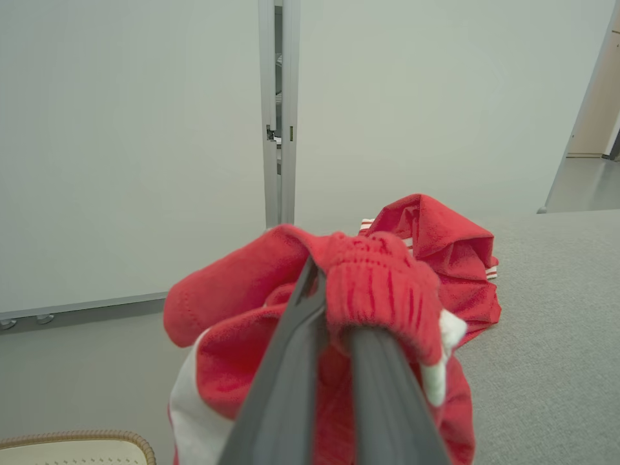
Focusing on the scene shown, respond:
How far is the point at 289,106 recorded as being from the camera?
729mm

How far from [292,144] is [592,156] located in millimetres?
3682

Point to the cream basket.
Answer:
[59, 448]

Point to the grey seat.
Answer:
[608,309]

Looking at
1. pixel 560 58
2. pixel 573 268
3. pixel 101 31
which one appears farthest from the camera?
pixel 560 58

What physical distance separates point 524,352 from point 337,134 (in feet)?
2.018

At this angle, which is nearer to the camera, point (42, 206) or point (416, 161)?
point (42, 206)

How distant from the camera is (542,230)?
1.837ft

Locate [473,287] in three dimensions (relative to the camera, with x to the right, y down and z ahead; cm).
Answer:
(16.5, 5.5, 31.2)

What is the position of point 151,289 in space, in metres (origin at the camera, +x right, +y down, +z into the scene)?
(-0.407, 0.148, 0.825)

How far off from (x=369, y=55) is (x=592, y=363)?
2.299 ft

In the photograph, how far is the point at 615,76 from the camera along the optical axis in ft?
8.151

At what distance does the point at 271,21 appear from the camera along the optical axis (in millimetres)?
650

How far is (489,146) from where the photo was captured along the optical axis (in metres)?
0.914

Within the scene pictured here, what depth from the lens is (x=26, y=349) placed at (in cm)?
74.8

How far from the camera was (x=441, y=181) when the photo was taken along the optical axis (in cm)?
92.2

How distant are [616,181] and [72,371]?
11.594 feet

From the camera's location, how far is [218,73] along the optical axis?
2.172ft

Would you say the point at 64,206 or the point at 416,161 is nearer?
the point at 64,206
